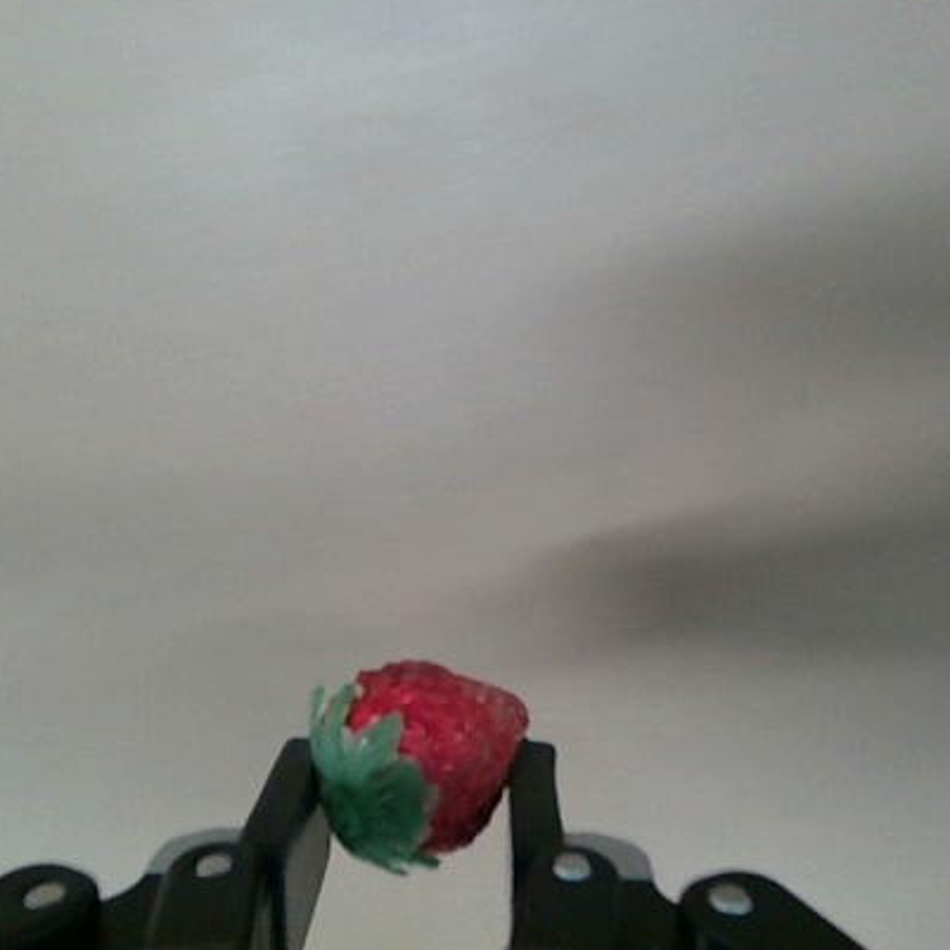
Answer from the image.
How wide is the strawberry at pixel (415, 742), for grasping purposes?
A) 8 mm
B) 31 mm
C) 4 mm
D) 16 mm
B) 31 mm
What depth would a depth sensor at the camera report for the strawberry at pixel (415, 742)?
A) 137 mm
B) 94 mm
A) 137 mm
